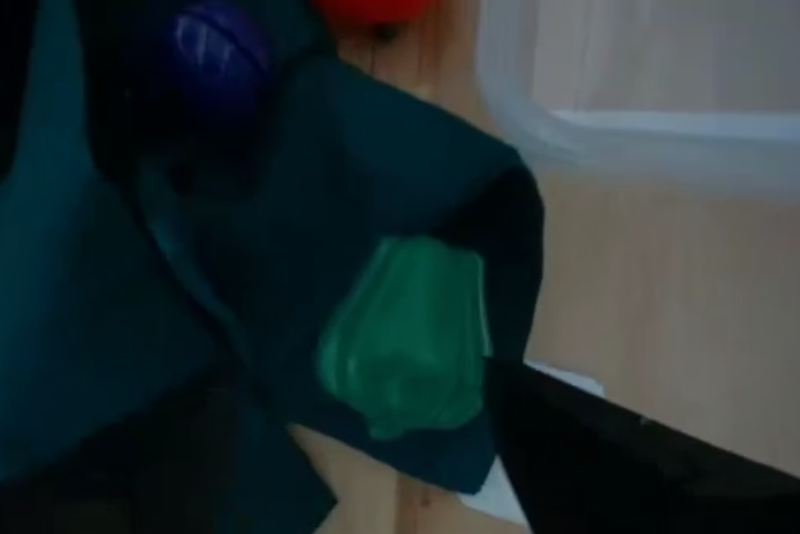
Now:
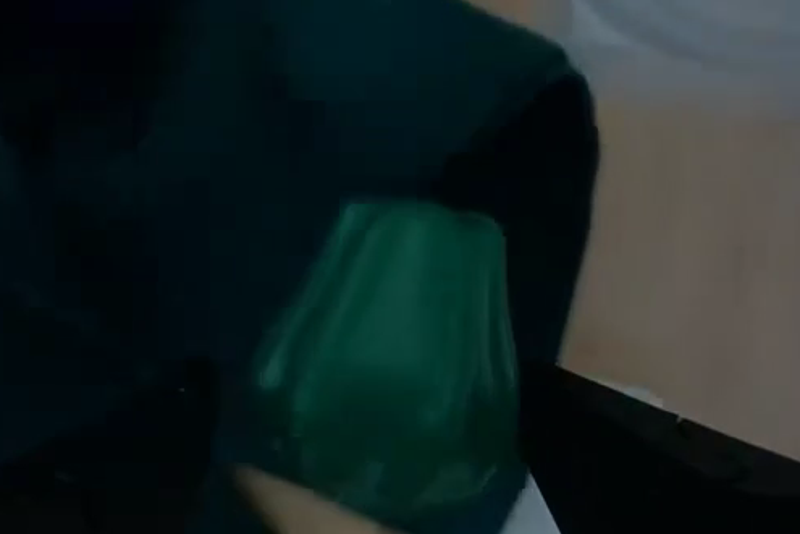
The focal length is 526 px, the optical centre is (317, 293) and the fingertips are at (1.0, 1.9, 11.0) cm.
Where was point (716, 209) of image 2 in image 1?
[630, 259]
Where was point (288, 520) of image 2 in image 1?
[332, 470]
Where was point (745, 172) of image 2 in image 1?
[648, 236]
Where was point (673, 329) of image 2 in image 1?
[606, 338]
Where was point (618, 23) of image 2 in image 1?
[539, 142]
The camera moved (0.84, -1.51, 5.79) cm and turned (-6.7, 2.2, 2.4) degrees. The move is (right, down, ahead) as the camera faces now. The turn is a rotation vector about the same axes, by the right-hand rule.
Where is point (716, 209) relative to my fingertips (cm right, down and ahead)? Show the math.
In image 1: (630, 259)
Lens distortion: small
With the camera's turn undone = (630, 259) rotated by (6.7, -2.2, -2.4) degrees = (605, 185)
Disparity in x = 605 − 716 = -111 px
Pixels from centre = 605 − 317 = 288 px
Depth = (focal length × move right − pixels from centre × move ahead) / disparity = (526 × 0.84 − 288 × 5.79) / (-111) = (441.84 − 1667.52) / (-111) = -1225.68 / (-111) = 11.0 cm
Right of the camera ≈ 8.5 cm
Down from the camera ≈ -1.8 cm
Offset = (right, down, depth) − fingertips = (8.5, -1.8, 11.0) − (1.0, 1.9, 11.0) = (7.5, -3.7, 0.0) cm
Between the fingers? no
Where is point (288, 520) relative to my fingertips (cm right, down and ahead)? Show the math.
In image 1: (332, 470)
Lens distortion: small
With the camera's turn undone = (332, 470) rotated by (6.7, -2.2, -2.4) degrees = (318, 403)
Disparity in y = 403 − 520 = -117 px
Pixels from centre = 403 − 293 = 110 px
Depth = (focal length × move down − pixels from centre × move ahead) / disparity = (526 × (-1.51) − 110 × 5.79) / (-117) = (-794.26 − 636.9) / (-117) = -1431.16 / (-117) = 12.2 cm
Right of the camera = (x − centre x) × depth / focal length = (288 − 317) × 12.2 / 526 = -0.7 cm
Down from the camera = (y − centre y) × depth / focal length = (520 − 293) × 12.2 / 526 = 5.3 cm
Offset = (right, down, depth) − fingertips = (-0.7, 5.3, 12.2) − (1.0, 1.9, 11.0) = (-1.7, 3.4, 1.2) cm
Between the fingers? no
